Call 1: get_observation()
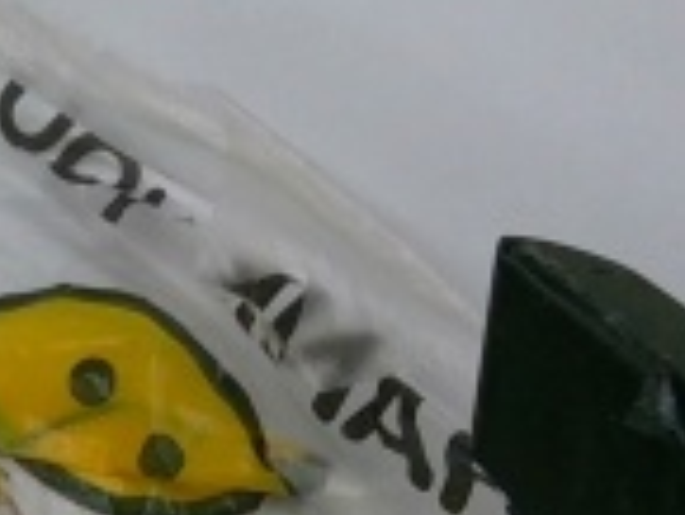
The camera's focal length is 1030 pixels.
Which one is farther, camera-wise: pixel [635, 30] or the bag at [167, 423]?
pixel [635, 30]
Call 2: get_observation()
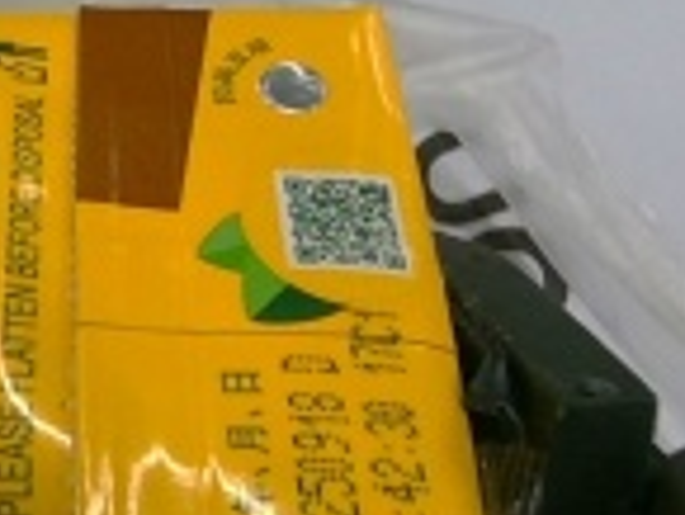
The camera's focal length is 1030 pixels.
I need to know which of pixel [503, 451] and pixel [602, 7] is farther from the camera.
pixel [602, 7]
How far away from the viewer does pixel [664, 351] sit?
248 millimetres
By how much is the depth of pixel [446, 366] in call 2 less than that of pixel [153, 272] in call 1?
184 millimetres
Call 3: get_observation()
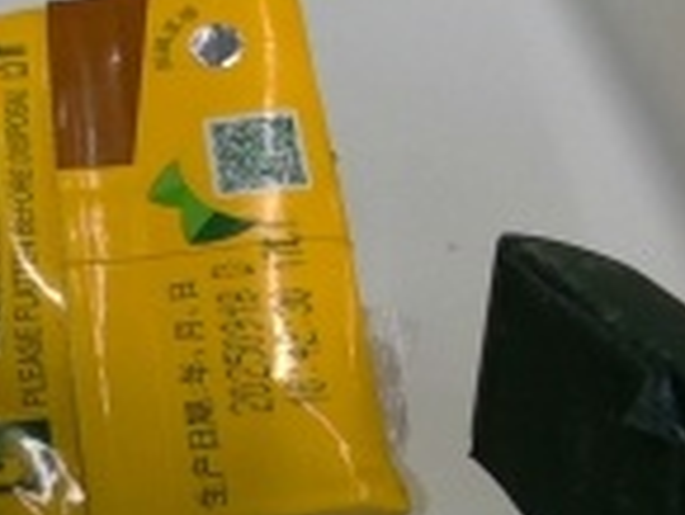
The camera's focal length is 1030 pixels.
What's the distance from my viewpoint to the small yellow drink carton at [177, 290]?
98 millimetres
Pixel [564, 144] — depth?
237 millimetres
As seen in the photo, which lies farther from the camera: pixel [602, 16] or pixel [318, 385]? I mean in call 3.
pixel [602, 16]
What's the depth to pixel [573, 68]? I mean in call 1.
318 millimetres
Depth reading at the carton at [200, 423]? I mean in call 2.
76 millimetres
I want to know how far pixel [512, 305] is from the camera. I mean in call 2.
92 millimetres
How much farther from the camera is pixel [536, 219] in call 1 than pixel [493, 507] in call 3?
87 millimetres
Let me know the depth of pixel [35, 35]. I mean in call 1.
242 millimetres
